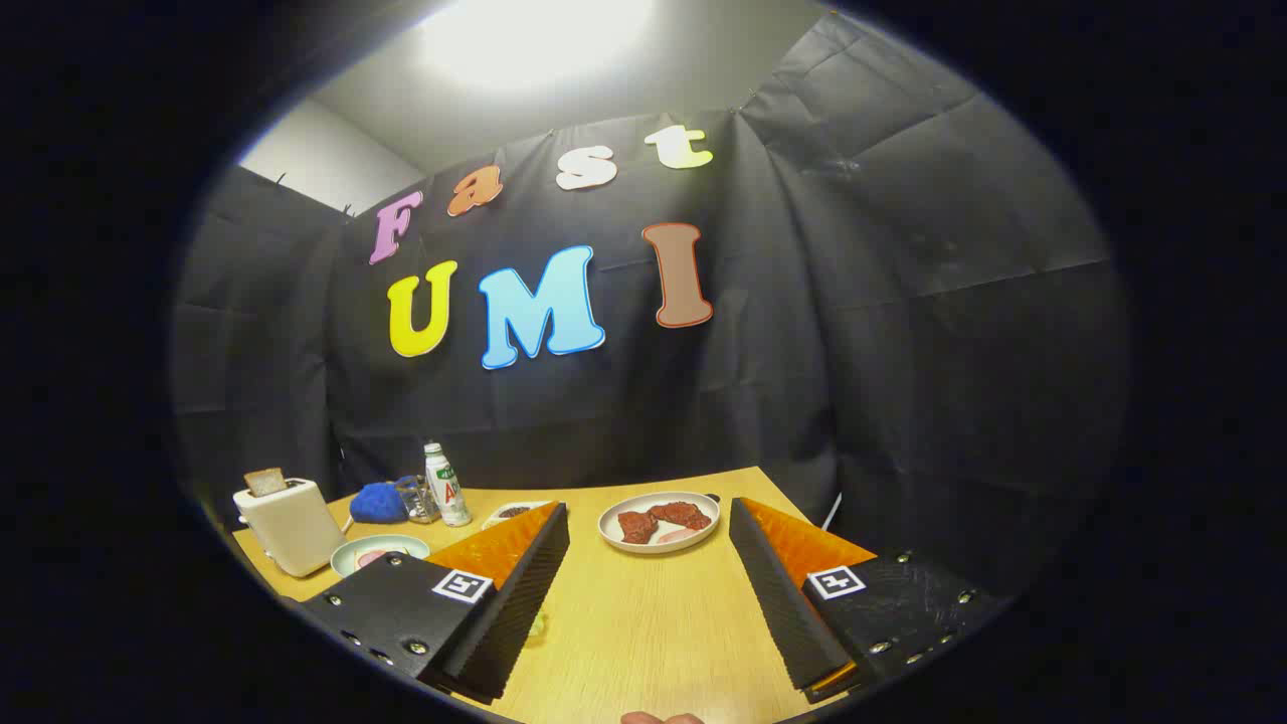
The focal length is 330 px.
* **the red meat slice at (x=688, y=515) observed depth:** 0.512 metres.
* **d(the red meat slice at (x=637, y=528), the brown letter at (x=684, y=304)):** 0.586 metres.
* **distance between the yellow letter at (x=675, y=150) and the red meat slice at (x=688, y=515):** 1.129 metres.
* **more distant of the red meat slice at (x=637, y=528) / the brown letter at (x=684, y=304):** The brown letter.
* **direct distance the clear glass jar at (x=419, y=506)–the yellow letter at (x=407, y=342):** 0.607 metres.
